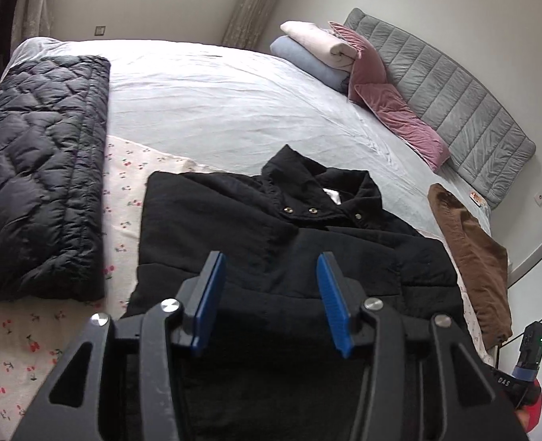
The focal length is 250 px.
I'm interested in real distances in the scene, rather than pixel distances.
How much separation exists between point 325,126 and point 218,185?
569 mm

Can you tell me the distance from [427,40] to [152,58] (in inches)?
71.52

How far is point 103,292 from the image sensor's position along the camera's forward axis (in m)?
0.20

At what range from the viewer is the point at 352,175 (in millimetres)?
496

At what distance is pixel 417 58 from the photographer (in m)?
1.24

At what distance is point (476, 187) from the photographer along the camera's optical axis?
1.21 meters

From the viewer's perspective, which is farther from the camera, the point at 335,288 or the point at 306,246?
the point at 306,246

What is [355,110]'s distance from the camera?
1144 mm

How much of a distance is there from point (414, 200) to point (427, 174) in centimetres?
42.9

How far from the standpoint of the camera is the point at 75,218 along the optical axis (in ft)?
0.61

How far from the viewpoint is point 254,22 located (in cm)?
180.6

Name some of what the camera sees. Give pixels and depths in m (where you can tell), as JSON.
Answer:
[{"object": "large black padded jacket", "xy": [280, 241], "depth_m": 0.317}, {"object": "folded black quilted coat", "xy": [29, 193]}, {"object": "grey headboard", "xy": [459, 105], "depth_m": 1.155}]

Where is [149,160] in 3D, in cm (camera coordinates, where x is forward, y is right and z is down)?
(35.9, -19.9, -9.4)

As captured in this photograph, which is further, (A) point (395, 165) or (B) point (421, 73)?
(B) point (421, 73)

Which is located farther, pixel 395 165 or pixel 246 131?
pixel 395 165

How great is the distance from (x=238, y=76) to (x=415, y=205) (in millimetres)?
759

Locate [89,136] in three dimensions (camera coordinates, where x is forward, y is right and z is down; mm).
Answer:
(267, -261, -114)

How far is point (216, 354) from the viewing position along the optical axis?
0.19 m
